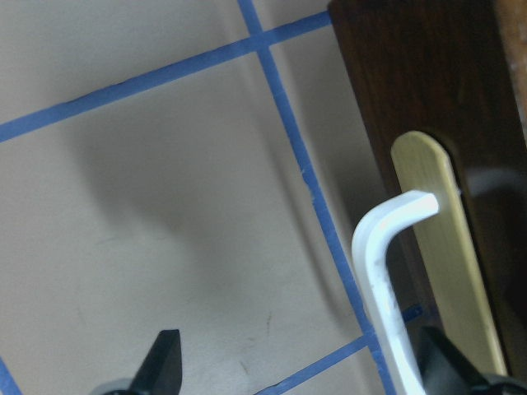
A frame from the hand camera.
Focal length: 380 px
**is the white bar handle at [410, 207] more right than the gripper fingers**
Yes.

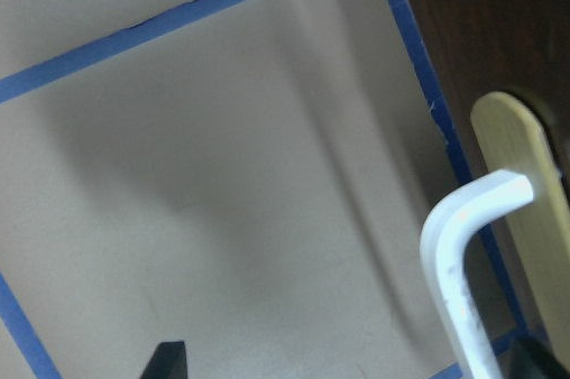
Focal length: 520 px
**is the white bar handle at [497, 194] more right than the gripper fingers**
Yes.

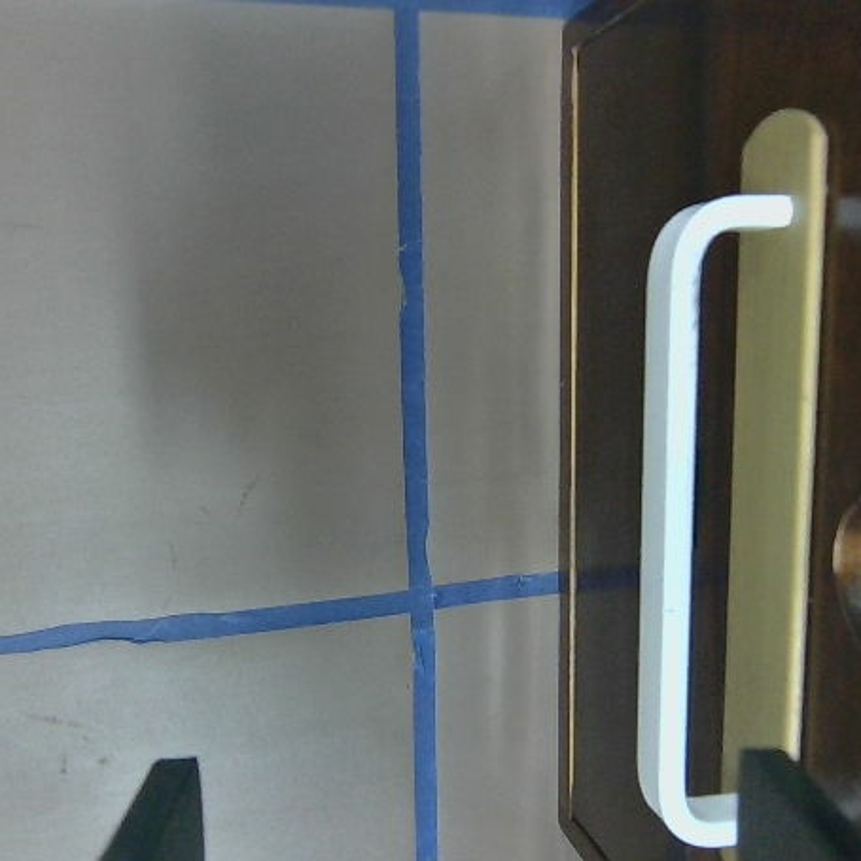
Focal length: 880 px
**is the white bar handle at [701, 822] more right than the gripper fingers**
Yes.

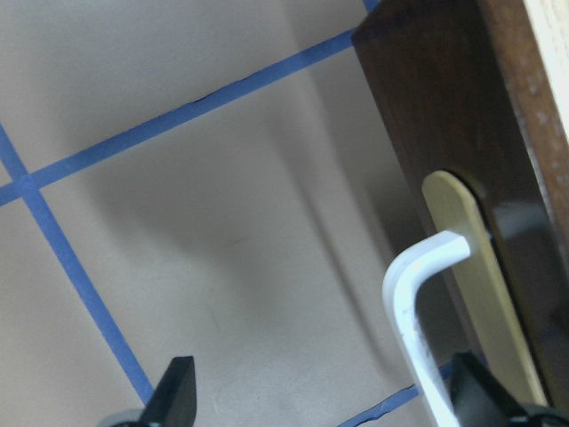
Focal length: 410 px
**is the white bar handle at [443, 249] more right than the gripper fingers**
Yes.

